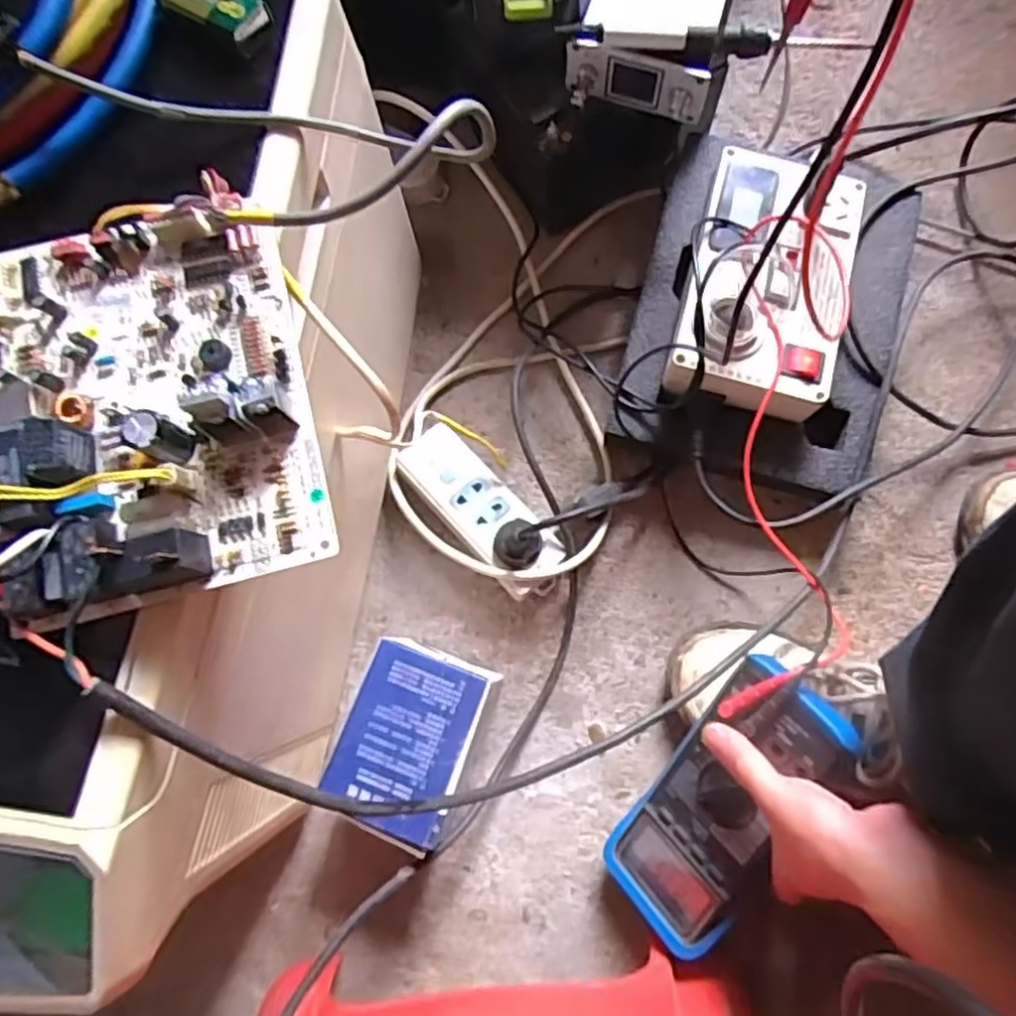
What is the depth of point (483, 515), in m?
0.565
